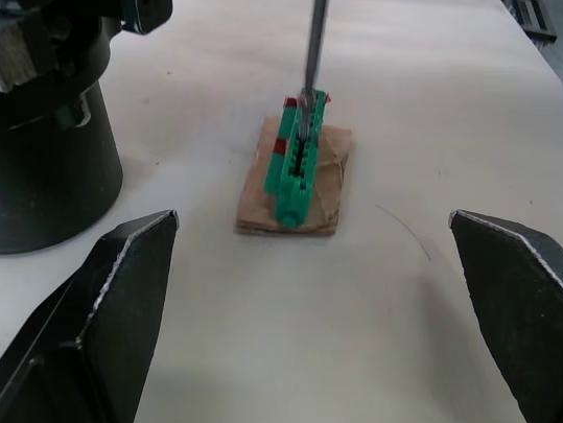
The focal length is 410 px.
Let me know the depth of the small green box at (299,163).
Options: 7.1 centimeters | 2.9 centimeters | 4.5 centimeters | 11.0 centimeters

11.0 centimeters

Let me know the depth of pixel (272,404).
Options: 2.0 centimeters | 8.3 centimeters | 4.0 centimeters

8.3 centimeters

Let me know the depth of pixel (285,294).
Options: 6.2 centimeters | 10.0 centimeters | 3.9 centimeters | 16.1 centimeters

10.0 centimeters

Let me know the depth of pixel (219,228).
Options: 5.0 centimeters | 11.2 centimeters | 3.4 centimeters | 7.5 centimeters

11.2 centimeters

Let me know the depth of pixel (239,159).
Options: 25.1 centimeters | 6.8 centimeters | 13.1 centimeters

13.1 centimeters

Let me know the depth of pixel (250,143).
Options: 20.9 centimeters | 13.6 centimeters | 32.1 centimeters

13.6 centimeters

